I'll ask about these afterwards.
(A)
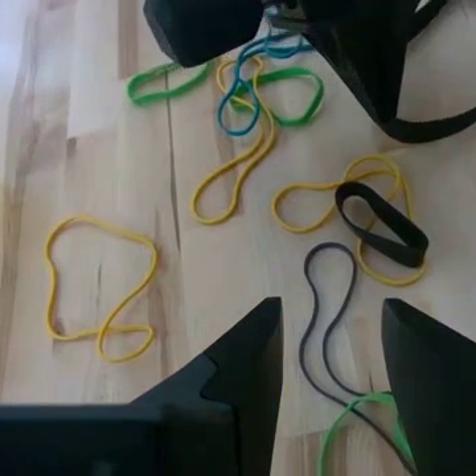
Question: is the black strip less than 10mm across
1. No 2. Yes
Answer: 1.

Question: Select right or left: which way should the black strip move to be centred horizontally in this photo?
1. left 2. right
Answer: 1.

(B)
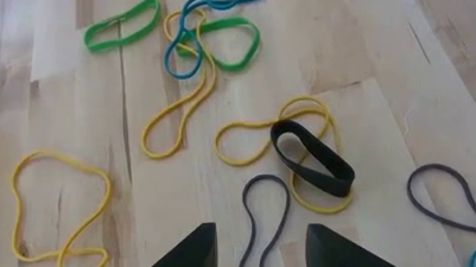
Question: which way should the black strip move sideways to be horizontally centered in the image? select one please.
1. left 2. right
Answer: 1.

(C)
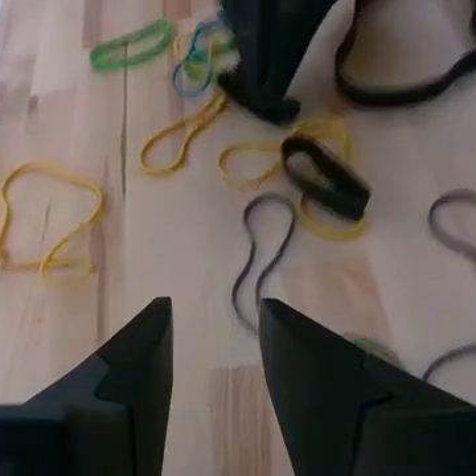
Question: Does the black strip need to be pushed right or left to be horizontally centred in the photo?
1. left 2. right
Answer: 1.

